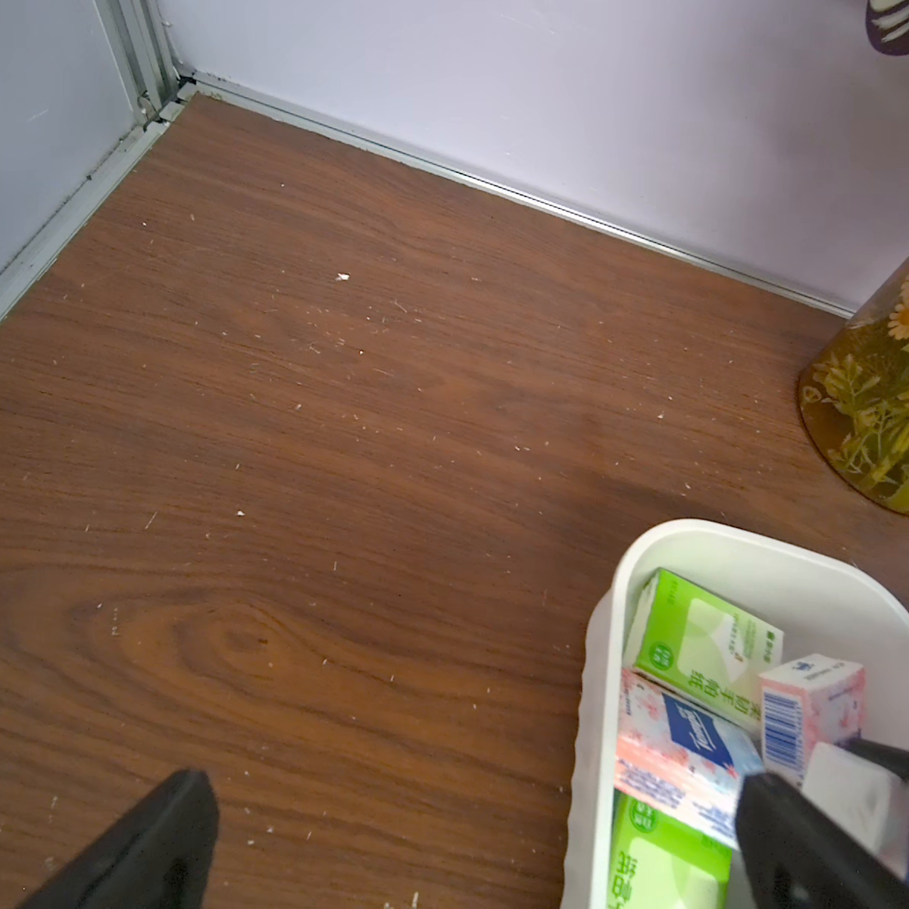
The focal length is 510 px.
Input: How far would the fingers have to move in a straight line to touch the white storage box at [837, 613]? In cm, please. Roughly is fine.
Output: 24
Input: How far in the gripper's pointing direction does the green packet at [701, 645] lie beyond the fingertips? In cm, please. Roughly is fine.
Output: 13
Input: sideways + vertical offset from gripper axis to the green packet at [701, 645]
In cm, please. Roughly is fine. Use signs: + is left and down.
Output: [-11, 9]
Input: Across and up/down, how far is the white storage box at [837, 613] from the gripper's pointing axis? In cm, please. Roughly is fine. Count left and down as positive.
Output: [-18, 8]
